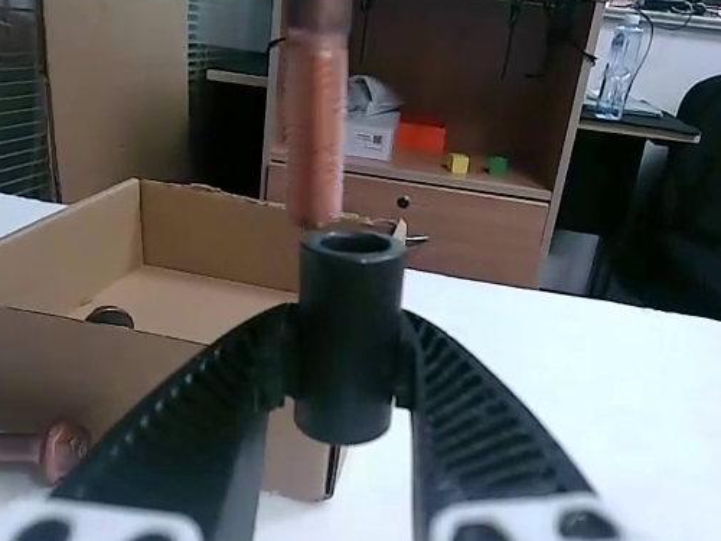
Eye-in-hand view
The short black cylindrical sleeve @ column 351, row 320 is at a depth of 11.6 cm.
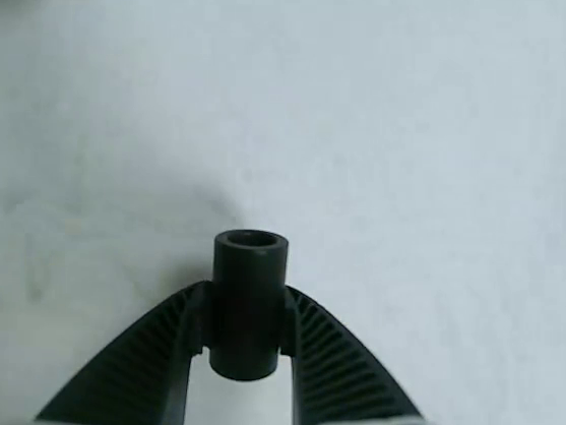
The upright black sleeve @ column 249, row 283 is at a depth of 11.9 cm.
